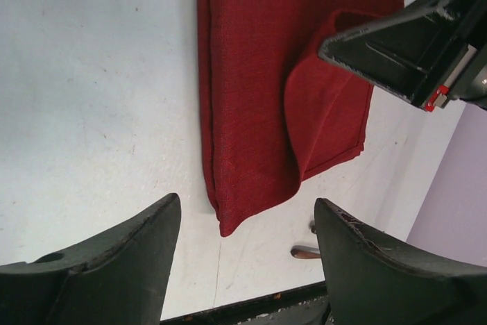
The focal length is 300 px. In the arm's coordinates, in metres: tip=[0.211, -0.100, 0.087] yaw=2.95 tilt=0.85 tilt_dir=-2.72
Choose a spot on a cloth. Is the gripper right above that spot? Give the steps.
Cloth: pixel (284, 103)
Going straight down, the gripper lands at: (165, 157)
Gap right in the picture ≈ 0.104 m
Gap up in the picture ≈ 0.022 m
Picture right, in the arm's axes = (cos(yaw), sin(yaw)) = (cos(2.95), sin(2.95)) = (-0.982, 0.190)
Picture up, in the arm's axes = (-sin(yaw), cos(yaw)) = (-0.190, -0.982)
Move = gap right * picture right + gap up * picture up = 0.104 * (-0.982, 0.190) + 0.022 * (-0.190, -0.982) = (-0.106, -0.002) m
Target = tip + move = (0.211, -0.100) + (-0.106, -0.002) = (0.105, -0.102) m
Length of the move = sqrt((-0.106)^2 + (-0.002)^2) = 0.106 m
Lined up (within 0.02 m)? 0.106 >= 0.02, so no
